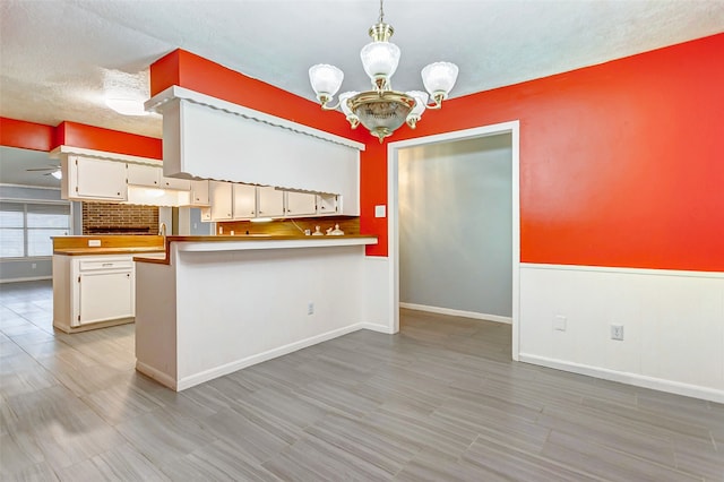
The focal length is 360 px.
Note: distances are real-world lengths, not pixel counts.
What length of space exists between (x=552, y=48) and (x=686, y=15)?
28.3 inches

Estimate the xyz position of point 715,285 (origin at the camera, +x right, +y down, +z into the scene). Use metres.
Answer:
(2.38, 0.30, 2.42)

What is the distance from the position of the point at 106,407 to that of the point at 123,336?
1.92 m

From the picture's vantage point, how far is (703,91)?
2.46 metres

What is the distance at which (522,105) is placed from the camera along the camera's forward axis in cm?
316

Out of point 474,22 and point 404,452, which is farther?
point 474,22

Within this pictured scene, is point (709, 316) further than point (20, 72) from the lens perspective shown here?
No

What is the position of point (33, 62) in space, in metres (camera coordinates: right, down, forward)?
(-2.58, -1.40, 2.82)

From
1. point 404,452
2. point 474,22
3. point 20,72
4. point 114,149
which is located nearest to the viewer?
point 404,452

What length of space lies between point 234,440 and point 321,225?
3.19 m

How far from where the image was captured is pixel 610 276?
109 inches

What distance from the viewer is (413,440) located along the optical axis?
194 cm

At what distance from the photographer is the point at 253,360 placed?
3043 mm

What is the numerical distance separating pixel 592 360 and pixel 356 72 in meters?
2.97

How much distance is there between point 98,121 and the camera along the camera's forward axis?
169 inches

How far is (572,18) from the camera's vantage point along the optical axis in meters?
2.23

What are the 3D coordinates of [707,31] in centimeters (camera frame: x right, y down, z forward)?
(228, -138, 237)

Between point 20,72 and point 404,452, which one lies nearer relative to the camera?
point 404,452

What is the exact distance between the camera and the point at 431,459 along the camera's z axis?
5.84 feet

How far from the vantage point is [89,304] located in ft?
13.7

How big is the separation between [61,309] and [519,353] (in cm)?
505

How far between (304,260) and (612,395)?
2.69 meters

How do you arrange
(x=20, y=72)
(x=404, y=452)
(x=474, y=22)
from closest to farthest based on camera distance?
(x=404, y=452)
(x=474, y=22)
(x=20, y=72)
